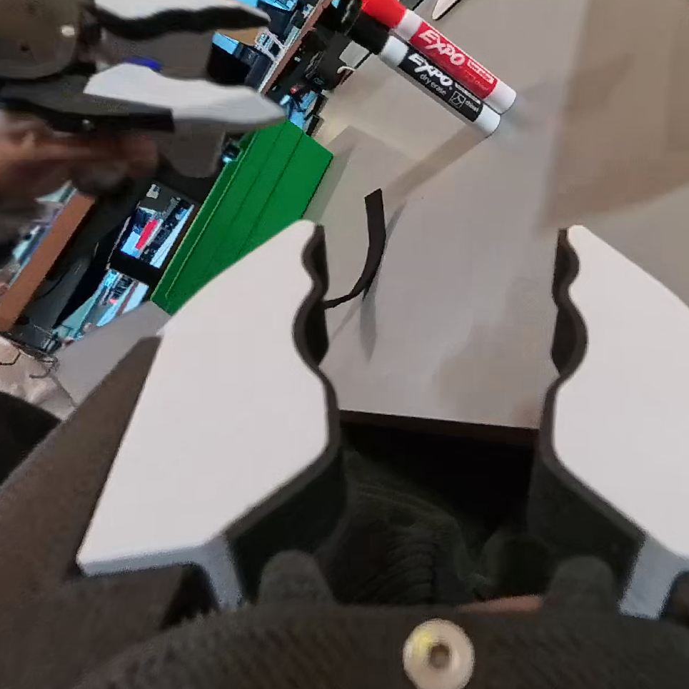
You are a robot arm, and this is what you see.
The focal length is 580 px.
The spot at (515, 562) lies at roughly 369mm from the camera.
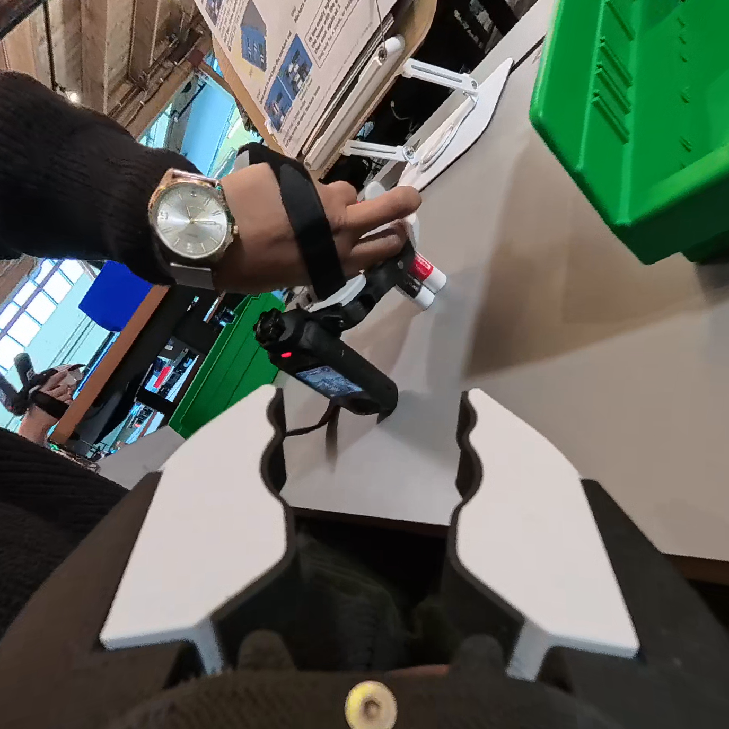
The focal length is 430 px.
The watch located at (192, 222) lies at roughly 260mm from the camera.
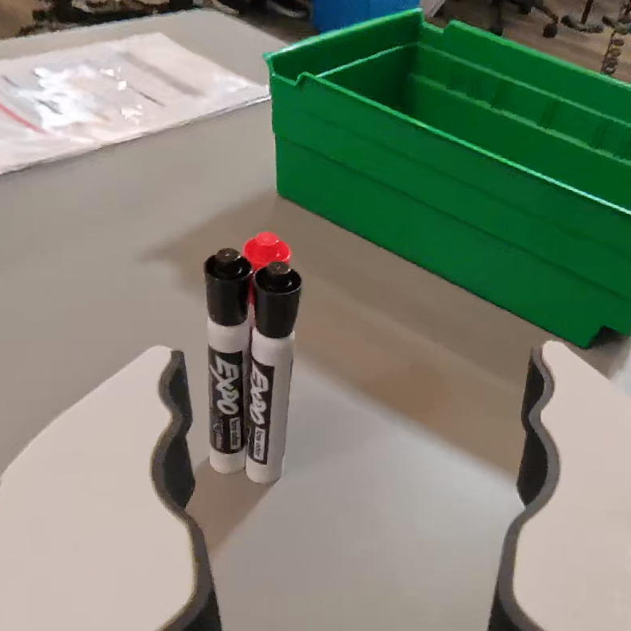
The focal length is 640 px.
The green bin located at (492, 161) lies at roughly 383mm from the camera.
